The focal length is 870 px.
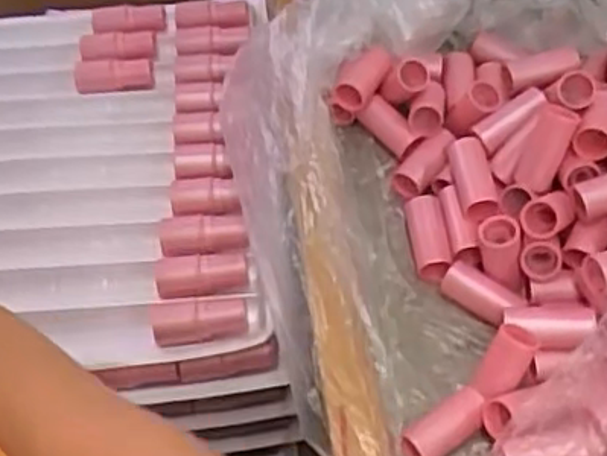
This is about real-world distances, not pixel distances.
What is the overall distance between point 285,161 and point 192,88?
0.179 m

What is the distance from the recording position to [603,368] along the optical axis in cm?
42.9

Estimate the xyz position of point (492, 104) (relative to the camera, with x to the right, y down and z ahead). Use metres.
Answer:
(0.115, -0.075, 0.532)

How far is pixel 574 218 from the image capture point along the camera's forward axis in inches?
18.94

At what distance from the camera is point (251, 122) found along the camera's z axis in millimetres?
511

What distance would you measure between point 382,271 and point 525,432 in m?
0.124

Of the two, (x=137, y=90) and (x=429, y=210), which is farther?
(x=137, y=90)

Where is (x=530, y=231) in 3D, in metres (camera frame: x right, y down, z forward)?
(0.122, 0.002, 0.475)

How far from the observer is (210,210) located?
0.566 metres

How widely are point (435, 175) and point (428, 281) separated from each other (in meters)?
0.070

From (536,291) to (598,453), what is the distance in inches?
4.03

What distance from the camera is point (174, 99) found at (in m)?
0.626

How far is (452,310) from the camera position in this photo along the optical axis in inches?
19.37

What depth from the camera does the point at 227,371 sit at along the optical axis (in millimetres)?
534

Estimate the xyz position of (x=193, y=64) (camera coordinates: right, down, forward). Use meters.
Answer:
(-0.081, -0.121, 0.641)

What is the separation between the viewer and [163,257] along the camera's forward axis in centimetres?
55.2

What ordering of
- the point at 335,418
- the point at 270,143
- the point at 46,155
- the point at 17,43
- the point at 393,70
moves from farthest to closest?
the point at 17,43 > the point at 46,155 > the point at 393,70 > the point at 270,143 > the point at 335,418

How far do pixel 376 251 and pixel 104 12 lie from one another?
32.8cm

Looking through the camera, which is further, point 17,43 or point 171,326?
point 17,43

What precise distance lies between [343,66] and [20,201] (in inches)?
9.40

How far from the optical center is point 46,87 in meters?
0.656

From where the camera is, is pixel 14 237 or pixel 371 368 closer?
pixel 371 368

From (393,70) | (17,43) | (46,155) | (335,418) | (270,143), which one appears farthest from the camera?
(17,43)
